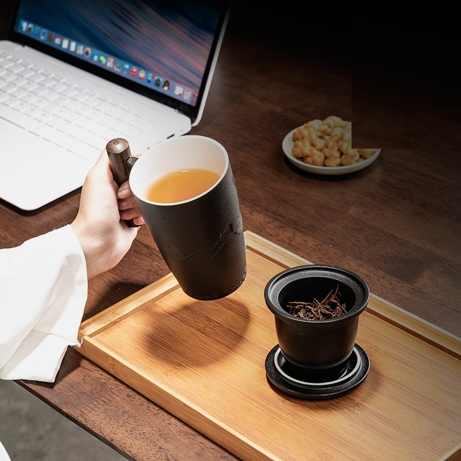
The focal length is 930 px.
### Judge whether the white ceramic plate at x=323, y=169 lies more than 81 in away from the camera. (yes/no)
No

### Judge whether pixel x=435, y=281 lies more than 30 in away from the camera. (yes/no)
Yes

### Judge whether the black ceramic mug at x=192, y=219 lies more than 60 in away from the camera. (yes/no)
No

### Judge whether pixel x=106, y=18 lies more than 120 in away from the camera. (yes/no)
No

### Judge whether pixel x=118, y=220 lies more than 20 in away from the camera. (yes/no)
Yes

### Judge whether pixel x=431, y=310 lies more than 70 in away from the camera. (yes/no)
No

